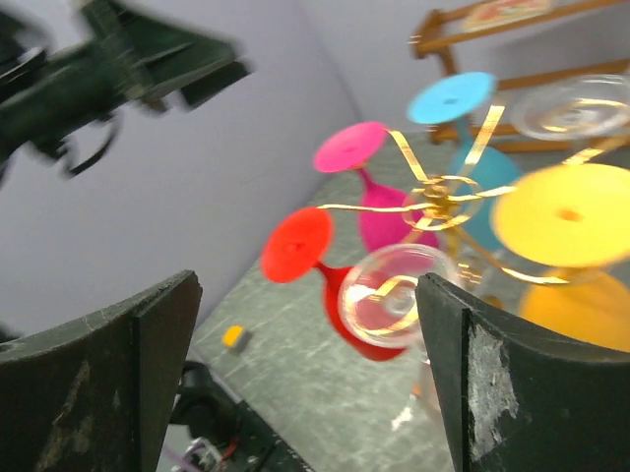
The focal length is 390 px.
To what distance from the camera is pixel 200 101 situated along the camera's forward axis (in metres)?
0.364

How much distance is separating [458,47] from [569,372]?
780 mm

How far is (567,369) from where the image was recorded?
6.1 cm

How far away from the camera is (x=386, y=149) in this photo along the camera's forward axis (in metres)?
0.977

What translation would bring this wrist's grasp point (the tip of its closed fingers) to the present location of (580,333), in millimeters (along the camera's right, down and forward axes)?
(163, 46, 88)

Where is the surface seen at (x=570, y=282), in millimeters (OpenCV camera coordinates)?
(127, 25, 196)

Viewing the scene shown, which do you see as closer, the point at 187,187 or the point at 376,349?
the point at 376,349

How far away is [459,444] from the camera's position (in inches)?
4.24

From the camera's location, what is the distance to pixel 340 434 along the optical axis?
54.1cm

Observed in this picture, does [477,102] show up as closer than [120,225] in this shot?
Yes

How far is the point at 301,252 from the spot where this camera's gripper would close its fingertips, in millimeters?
171

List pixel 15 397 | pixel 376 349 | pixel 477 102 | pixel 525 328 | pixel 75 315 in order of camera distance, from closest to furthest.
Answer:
pixel 15 397 < pixel 525 328 < pixel 477 102 < pixel 376 349 < pixel 75 315

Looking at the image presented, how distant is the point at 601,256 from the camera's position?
18.0 cm

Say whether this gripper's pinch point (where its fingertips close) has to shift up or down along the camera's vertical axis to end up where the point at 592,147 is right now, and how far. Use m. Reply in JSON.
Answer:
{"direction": "up", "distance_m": 0.070}

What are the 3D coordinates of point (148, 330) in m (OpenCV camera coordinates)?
(-0.049, 0.027, 0.107)

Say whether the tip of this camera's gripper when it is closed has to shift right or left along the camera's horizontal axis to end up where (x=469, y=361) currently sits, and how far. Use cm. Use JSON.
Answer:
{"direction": "right", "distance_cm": 4.1}

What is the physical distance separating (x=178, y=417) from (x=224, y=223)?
44.0 centimetres

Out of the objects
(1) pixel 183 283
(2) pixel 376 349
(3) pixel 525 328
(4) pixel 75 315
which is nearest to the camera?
(3) pixel 525 328

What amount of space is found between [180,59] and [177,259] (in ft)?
1.848

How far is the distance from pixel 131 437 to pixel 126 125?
0.723m

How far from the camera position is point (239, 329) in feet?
2.466

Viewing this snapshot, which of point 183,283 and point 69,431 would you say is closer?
point 69,431

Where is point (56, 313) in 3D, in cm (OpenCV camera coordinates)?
(-48.0, 14.5, 69.2)

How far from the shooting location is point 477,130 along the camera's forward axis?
23.34 inches

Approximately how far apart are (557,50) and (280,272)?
0.597 m

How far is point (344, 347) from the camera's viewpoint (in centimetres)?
63.6

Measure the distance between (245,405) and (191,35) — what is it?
1.825 feet
